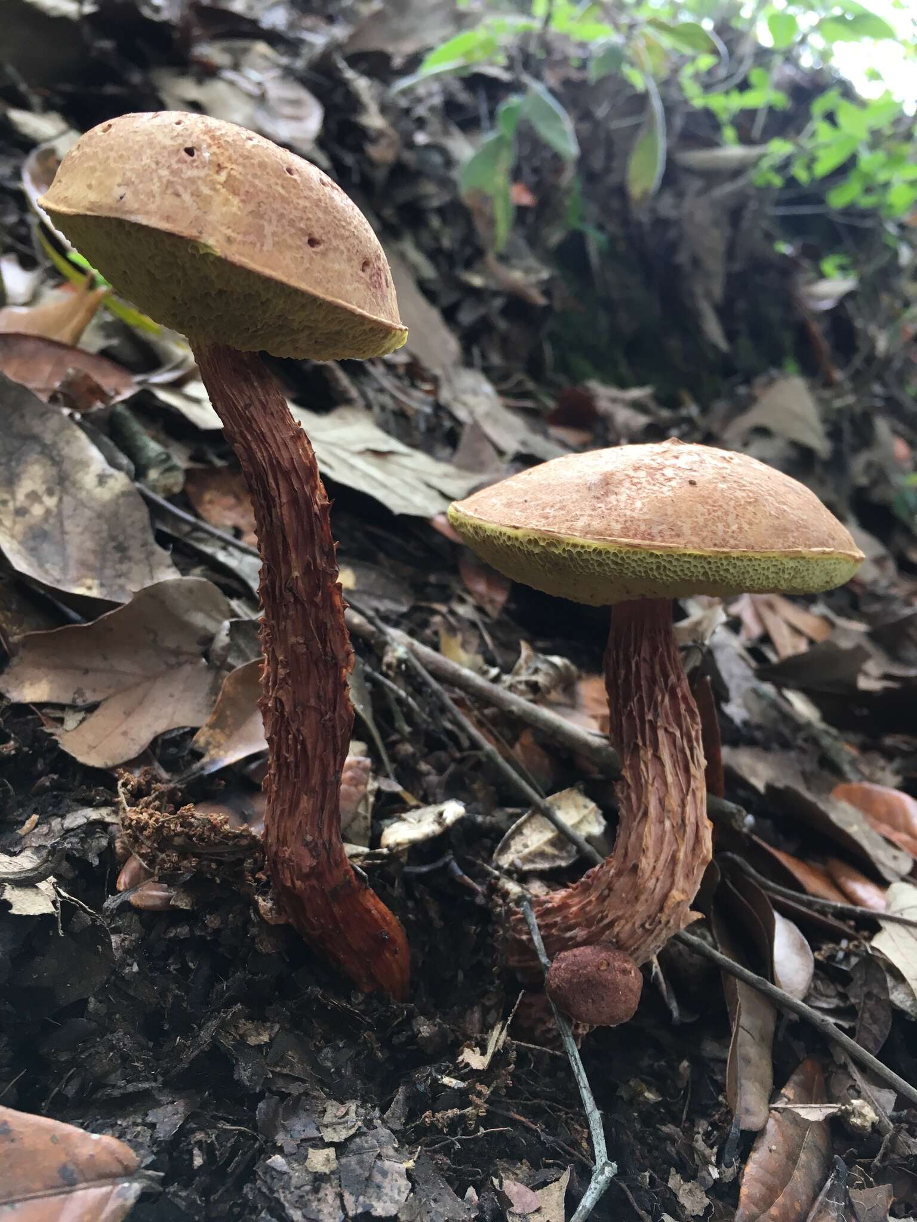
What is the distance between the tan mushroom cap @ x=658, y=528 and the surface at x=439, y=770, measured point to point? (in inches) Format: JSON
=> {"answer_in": 3.9}
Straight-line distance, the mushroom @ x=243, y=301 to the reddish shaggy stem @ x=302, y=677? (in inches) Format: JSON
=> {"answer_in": 2.7}
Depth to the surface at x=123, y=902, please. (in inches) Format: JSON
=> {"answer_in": 6.7}
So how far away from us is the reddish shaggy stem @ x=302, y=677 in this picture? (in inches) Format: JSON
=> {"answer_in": 6.6}
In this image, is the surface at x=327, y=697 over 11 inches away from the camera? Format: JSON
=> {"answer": false}
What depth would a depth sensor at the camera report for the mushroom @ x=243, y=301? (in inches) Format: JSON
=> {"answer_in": 5.4}
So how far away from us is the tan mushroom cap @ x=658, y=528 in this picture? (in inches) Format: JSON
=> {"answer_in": 6.3}
